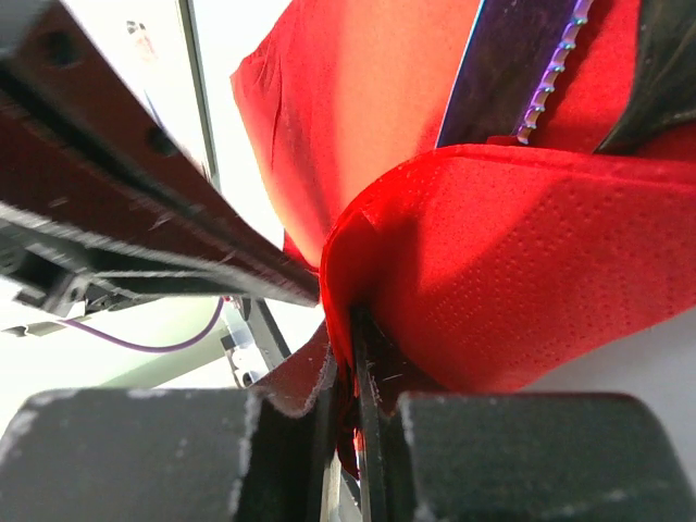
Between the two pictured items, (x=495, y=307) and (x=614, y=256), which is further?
(x=495, y=307)

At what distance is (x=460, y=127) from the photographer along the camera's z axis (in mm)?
85

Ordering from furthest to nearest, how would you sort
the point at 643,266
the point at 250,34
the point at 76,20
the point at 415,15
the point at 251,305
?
1. the point at 251,305
2. the point at 250,34
3. the point at 76,20
4. the point at 415,15
5. the point at 643,266

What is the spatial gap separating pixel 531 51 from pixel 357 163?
0.238ft

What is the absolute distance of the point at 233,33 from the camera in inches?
7.49

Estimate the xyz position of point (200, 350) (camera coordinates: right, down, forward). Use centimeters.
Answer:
(-71.3, 40.4, 198.4)

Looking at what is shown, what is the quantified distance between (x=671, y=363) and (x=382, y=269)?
6.7cm

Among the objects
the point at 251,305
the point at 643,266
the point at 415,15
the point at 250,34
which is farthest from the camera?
the point at 251,305

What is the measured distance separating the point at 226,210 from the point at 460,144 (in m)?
0.088

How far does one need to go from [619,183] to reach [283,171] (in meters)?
0.145

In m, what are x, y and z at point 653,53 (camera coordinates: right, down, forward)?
(0.037, -0.026, 0.052)

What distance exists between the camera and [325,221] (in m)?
0.172

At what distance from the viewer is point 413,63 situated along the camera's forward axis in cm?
9.4

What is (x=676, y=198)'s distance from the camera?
0.056 m

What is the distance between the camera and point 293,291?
17.1 cm

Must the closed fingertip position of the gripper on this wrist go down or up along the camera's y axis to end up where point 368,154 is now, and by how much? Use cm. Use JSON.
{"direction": "up", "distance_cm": 4.9}

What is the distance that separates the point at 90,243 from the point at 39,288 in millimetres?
51

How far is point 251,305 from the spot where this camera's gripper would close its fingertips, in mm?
318

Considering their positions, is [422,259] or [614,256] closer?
[614,256]

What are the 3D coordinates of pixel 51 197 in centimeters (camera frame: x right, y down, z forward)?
(-8.0, -1.8, 11.2)

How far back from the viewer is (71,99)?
0.112 m

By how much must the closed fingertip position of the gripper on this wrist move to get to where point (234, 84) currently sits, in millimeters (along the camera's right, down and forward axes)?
(-52, -97, 39)

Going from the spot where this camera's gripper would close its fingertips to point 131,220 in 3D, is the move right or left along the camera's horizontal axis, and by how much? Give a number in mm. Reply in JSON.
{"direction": "left", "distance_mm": 65}

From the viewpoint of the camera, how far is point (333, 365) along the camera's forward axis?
0.091m

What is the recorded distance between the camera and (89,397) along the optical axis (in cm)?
3.4

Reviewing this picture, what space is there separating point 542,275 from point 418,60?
0.053 meters
